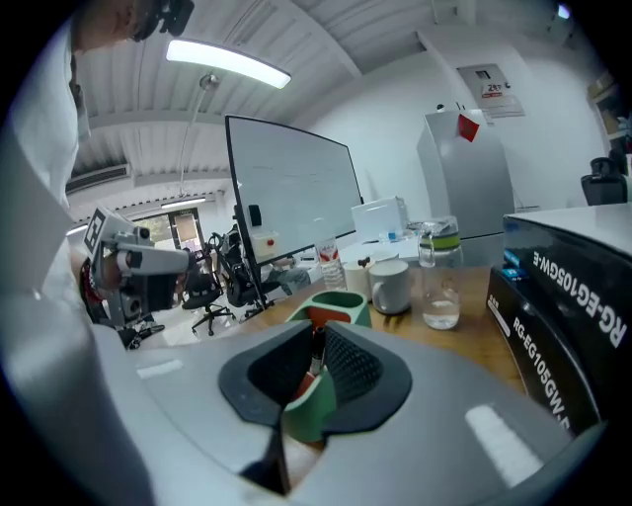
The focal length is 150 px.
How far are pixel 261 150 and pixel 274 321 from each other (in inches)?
36.30

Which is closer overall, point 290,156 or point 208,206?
point 290,156

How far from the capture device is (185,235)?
3982 millimetres

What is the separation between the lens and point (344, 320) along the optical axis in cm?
17.7

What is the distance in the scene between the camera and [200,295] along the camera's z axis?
6.533 feet

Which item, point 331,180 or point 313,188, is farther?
point 331,180

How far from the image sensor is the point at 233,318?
1966 millimetres

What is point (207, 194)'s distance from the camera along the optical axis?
420.5 centimetres

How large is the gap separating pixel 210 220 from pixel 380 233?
5.370m

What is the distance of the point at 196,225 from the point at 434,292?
5997 millimetres

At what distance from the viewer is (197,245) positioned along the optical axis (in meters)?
4.230

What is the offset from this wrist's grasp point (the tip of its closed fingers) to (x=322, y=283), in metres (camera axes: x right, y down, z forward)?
(0.022, 0.075, 0.458)

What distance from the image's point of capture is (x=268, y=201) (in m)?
0.798

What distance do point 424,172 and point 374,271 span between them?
4.666ft

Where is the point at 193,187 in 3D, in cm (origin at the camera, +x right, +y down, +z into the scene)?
(-366.6, -183.3, 340.4)

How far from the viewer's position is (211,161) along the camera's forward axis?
9.069 feet

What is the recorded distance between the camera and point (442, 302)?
0.202 meters

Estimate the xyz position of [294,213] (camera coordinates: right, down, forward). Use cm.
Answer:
(-14.8, -22.6, 91.4)

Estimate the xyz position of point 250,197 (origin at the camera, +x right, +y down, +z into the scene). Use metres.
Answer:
(-0.363, -0.281, 0.729)

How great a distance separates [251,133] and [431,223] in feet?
3.399

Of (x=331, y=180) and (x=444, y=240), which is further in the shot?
(x=331, y=180)

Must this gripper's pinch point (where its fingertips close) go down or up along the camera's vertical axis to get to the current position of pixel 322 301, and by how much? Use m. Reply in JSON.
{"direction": "down", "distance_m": 0.033}

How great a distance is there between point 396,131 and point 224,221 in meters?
5.228

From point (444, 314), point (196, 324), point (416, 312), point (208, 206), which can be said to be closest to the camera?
point (444, 314)

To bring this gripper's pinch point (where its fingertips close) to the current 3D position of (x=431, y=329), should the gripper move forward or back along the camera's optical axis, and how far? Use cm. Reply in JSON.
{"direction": "forward", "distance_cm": 10.2}

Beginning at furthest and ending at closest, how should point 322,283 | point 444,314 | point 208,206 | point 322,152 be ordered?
point 208,206 > point 322,152 > point 322,283 > point 444,314

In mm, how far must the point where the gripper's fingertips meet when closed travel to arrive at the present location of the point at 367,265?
262
